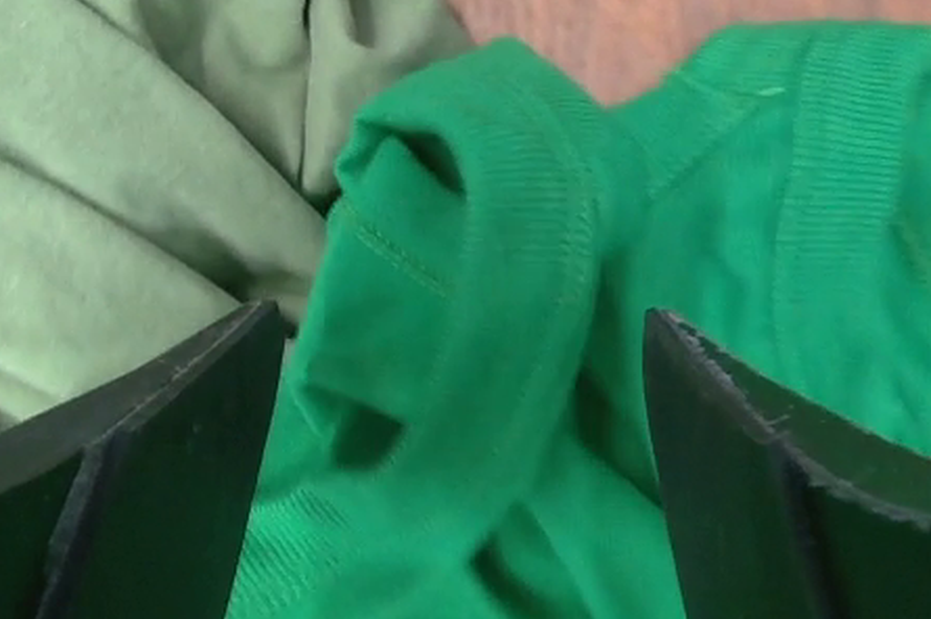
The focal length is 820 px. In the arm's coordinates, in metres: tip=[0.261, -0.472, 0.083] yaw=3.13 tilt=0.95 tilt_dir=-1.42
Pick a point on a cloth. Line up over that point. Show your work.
Cloth: pixel (898, 272)
Where the gripper would land: (459, 329)
Error right in the picture ≈ 0.085 m
Error up in the picture ≈ 0.010 m
Picture right, in the arm's axes = (cos(yaw), sin(yaw)) = (cos(3.13), sin(3.13)) = (-1.000, 0.012)
Picture up, in the arm's axes = (-sin(yaw), cos(yaw)) = (-0.012, -1.000)
Move = error right × picture right + error up × picture up = 0.085 × (-1.000, 0.012) + 0.010 × (-0.012, -1.000) = (-0.085, -0.009) m
Goal = tip + move = (0.261, -0.472) + (-0.085, -0.009) = (0.176, -0.481) m
Length of the move = √((-0.085)² + (-0.009)²) = 0.085 m
Lined up already (within 0.02 m)? 0.085 ≥ 0.02, so no
